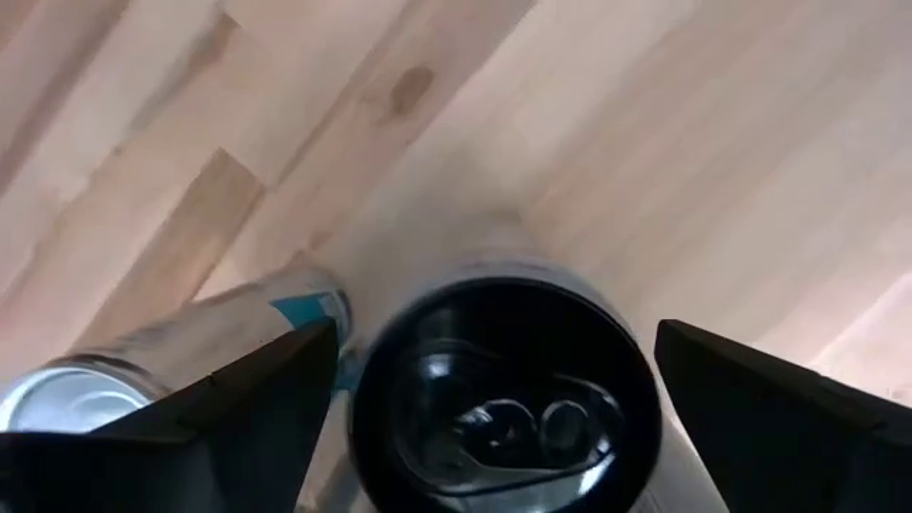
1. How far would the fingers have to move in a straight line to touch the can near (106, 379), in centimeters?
9.6 cm
